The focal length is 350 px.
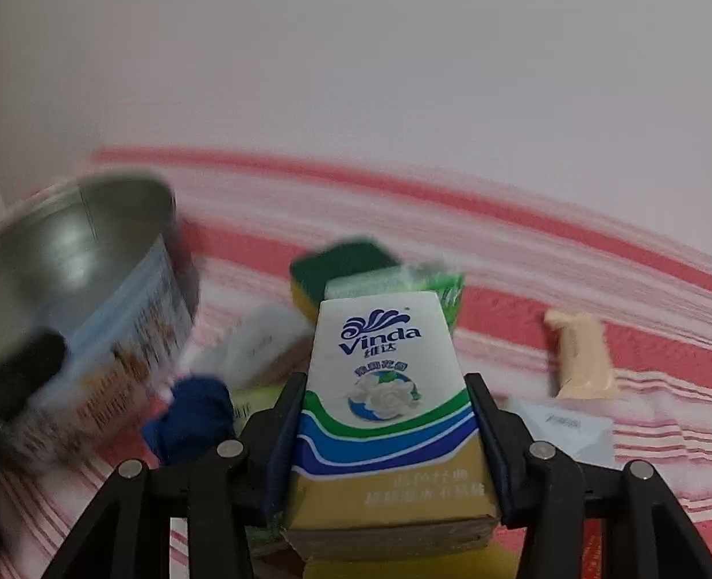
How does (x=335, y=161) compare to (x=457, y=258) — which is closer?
(x=457, y=258)

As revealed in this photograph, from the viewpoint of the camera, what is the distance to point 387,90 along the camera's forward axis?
406 mm

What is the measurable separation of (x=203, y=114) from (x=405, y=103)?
33.5 centimetres

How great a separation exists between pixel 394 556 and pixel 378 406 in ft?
0.14

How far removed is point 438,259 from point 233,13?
45.1 cm

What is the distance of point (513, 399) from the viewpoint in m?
0.19

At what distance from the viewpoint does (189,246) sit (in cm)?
31.4

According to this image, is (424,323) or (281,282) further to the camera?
(281,282)

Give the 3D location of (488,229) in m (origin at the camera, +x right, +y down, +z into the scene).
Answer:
(0.141, -0.064, 0.356)

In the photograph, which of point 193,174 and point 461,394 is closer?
point 461,394

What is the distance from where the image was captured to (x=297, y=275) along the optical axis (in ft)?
0.66

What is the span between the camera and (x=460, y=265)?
30.5 centimetres

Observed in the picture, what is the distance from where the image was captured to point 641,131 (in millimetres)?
323

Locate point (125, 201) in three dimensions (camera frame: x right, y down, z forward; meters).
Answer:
(-0.222, -0.083, 0.280)

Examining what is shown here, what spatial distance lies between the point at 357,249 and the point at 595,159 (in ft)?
1.28

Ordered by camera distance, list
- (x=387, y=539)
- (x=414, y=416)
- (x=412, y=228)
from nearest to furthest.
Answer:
(x=387, y=539) → (x=414, y=416) → (x=412, y=228)

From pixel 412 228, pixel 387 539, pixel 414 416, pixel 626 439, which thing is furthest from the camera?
pixel 412 228

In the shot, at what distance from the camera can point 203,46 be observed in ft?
1.36

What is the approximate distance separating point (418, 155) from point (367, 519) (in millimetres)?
464

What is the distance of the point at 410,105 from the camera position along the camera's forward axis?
1.348ft

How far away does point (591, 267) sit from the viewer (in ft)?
1.03

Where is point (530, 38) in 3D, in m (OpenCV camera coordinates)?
(0.203, -0.299, 0.304)

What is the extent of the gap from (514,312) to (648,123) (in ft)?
1.19
